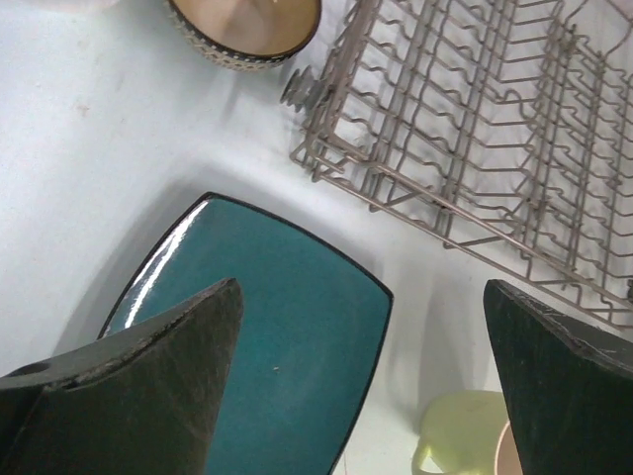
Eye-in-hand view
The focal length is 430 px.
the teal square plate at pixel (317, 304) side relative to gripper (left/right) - left
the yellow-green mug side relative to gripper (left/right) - right
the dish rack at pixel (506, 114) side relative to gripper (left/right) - right
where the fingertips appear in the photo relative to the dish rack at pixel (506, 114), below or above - below
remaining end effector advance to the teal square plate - 85 millimetres
